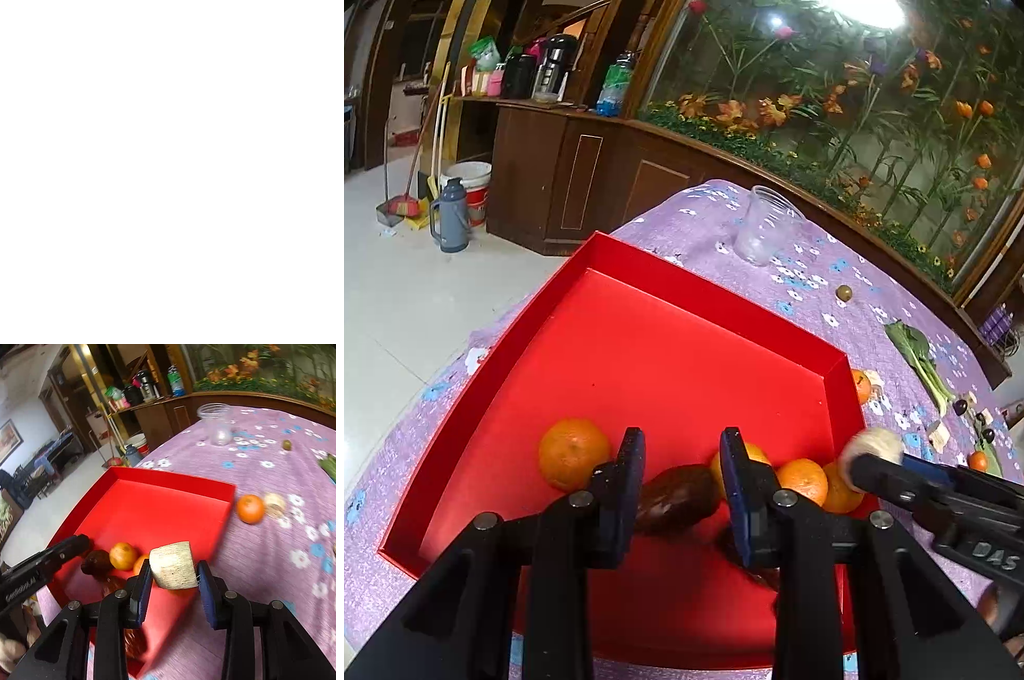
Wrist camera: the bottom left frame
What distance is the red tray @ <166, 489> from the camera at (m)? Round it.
Approx. 0.25 metres.
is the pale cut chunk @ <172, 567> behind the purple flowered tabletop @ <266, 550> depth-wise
No.
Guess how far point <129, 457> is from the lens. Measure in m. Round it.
Approx. 1.62 metres.
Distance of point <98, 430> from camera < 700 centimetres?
Yes.
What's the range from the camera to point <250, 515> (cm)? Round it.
Approx. 16 centimetres.
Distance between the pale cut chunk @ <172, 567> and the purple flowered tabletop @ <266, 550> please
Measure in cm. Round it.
Approx. 12 centimetres.
